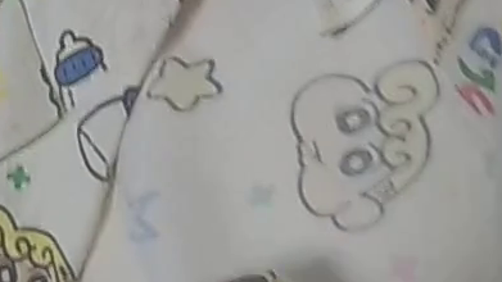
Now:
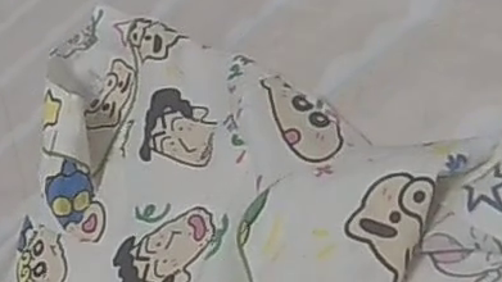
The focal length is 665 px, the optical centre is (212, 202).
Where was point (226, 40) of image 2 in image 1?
out of view
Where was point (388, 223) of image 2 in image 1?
out of view
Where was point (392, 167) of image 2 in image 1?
out of view
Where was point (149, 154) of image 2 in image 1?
out of view
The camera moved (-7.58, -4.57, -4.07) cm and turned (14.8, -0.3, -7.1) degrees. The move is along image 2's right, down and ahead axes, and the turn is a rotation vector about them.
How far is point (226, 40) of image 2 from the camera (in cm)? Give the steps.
Match in image 1: out of view, so can't triangulate
Estimated depth ~ 39.7 cm
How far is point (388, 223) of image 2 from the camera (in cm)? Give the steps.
Match in image 1: out of view, so can't triangulate
Estimated depth ~ 25.3 cm
